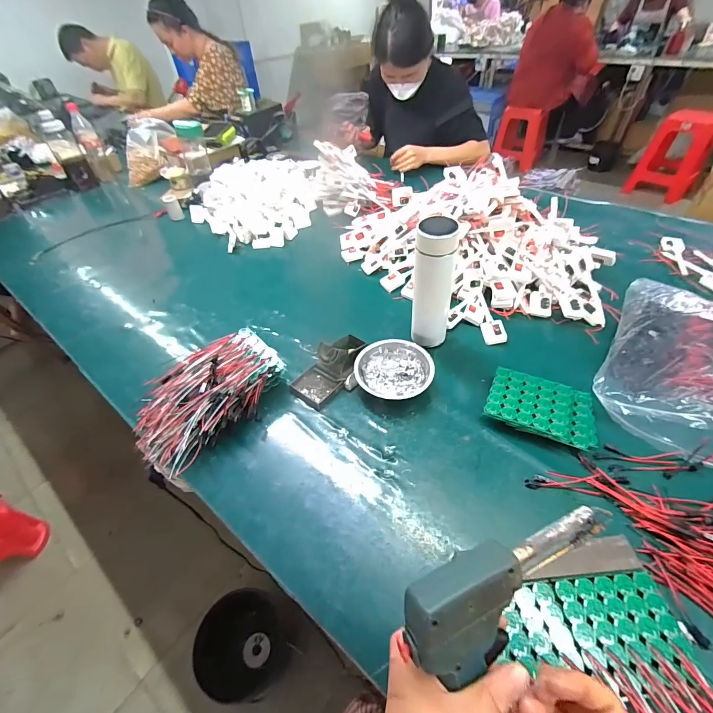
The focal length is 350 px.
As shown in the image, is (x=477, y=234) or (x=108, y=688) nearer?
(x=477, y=234)

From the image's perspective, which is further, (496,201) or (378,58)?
(378,58)

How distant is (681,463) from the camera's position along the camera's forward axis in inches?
18.77

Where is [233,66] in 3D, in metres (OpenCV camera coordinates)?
(-0.632, -1.491, 1.798)

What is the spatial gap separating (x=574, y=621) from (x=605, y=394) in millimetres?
309

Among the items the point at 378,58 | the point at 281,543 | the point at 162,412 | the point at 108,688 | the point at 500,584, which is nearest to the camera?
the point at 500,584

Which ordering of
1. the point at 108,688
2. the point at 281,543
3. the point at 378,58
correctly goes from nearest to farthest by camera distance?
1. the point at 281,543
2. the point at 108,688
3. the point at 378,58

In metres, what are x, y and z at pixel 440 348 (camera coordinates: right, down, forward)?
(0.158, -0.015, 0.660)

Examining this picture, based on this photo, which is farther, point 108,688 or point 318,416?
point 108,688

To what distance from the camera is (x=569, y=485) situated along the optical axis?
1.532ft

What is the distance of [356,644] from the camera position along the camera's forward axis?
37.4cm

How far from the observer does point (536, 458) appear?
498 mm

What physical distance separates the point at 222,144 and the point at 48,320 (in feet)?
2.95

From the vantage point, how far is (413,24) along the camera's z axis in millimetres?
1036

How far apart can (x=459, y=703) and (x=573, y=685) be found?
77mm

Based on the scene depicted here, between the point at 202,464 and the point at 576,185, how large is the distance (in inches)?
102.93

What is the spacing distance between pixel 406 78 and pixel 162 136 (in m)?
0.93

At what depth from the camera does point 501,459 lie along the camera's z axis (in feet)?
1.64

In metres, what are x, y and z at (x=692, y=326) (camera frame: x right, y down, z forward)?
(0.571, -0.051, 0.594)

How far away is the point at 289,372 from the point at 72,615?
1.15 metres

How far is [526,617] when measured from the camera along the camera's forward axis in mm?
370

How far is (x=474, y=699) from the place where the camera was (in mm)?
227

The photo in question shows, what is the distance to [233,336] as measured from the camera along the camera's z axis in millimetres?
595
